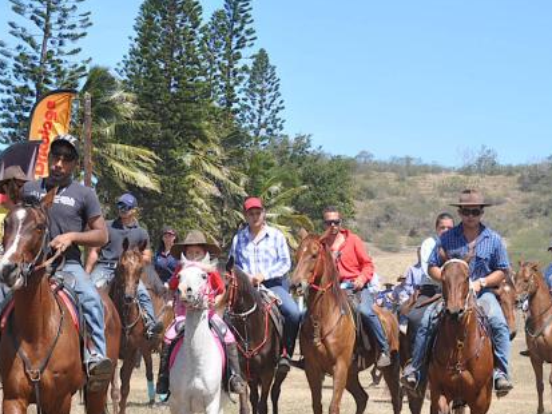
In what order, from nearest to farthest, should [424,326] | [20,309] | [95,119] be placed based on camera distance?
[20,309] < [424,326] < [95,119]

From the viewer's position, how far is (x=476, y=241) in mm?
11354

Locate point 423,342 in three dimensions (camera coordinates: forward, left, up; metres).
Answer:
(11.30, -1.54, -1.43)

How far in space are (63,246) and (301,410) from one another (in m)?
10.9

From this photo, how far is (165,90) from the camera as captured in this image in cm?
4420

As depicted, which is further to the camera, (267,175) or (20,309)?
(267,175)

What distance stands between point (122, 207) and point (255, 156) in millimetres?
38473

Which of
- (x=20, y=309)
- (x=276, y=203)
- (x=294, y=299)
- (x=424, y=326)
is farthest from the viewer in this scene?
(x=276, y=203)

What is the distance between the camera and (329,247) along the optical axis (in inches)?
523

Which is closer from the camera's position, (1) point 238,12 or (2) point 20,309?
(2) point 20,309

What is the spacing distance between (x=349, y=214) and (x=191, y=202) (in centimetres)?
2703

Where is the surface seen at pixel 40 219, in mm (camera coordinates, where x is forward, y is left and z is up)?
(7959, 1746, -94)

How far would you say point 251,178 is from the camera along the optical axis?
53.6 meters

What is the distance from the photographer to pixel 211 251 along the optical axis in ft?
38.8

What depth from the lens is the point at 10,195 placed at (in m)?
8.82

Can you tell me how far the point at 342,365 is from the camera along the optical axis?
13260 mm

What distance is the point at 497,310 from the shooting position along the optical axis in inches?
449

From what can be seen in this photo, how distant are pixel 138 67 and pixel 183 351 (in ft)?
116

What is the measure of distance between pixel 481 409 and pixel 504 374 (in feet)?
1.56

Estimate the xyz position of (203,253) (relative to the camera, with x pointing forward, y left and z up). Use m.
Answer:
(11.08, 0.74, -0.48)

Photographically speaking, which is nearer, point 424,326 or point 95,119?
point 424,326

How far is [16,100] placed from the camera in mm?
38038

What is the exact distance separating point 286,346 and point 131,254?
96.4 inches
